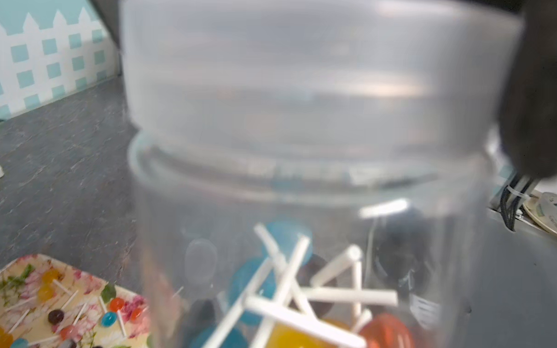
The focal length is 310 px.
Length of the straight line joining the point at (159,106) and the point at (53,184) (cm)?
55.1
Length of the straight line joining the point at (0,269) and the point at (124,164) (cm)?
22.3
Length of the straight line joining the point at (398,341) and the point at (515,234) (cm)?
75.7
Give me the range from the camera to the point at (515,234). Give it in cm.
64.1
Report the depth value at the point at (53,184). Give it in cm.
50.4
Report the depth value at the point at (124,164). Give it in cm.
57.1
